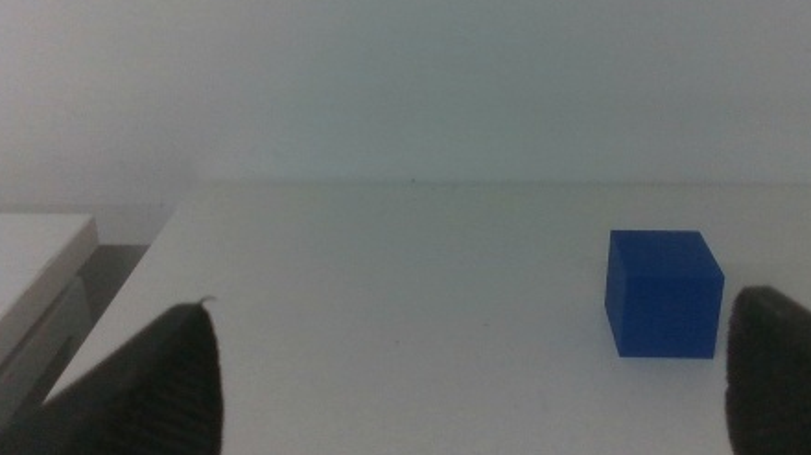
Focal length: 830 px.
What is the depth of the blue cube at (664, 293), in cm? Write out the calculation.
Physical size ≈ 6.9 cm
Edges: (664, 231), (664, 356)
Size in the image = 356 - 231 = 125 px
Depth = focal length × physical size / size in the image = 830 × 6.9 / 125 = 45.8 cm
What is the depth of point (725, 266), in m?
0.542
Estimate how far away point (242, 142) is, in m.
0.644
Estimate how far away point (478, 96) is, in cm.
62.9
